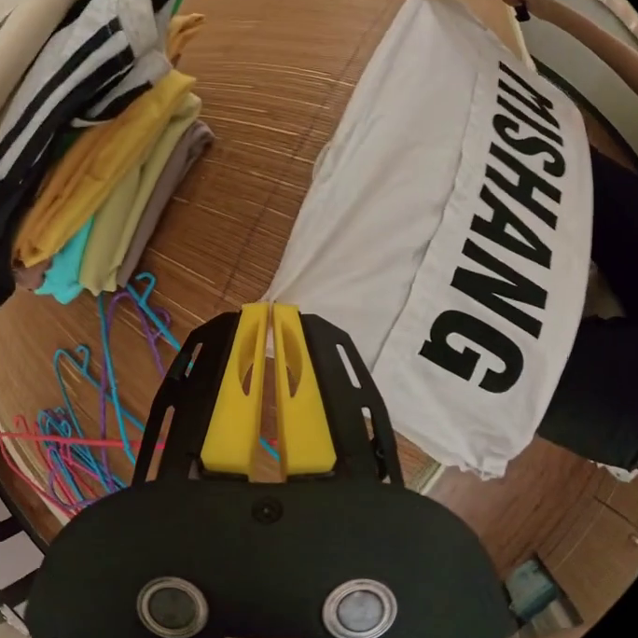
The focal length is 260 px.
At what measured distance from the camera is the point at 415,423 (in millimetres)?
251

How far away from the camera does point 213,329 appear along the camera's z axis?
0.319 ft

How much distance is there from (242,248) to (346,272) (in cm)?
11.9

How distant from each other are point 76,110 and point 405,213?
11.57 inches

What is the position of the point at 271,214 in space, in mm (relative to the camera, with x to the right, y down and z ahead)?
(-51, -117, 276)

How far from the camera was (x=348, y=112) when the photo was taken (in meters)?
0.258

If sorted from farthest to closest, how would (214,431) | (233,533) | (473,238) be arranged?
1. (473,238)
2. (214,431)
3. (233,533)

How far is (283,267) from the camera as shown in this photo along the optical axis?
26.6cm

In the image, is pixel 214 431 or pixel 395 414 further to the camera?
pixel 395 414

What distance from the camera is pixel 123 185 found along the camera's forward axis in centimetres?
19.7

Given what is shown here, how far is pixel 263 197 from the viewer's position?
27.7 centimetres

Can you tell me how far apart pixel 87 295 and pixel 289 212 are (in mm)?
320

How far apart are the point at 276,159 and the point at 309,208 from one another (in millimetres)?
89

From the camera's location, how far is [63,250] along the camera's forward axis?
0.571 feet

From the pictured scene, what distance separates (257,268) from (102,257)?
17.9 centimetres

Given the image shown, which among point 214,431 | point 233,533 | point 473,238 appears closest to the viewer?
point 233,533

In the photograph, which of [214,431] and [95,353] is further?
[95,353]

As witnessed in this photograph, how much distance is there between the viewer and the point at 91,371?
0.924ft

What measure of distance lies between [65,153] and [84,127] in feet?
0.084

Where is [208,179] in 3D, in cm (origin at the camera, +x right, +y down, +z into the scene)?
(-13.5, -17.7, 28.1)

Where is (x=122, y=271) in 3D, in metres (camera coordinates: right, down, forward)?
(-0.239, -0.057, 0.257)

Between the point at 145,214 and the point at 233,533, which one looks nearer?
the point at 233,533

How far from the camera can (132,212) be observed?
0.235 metres
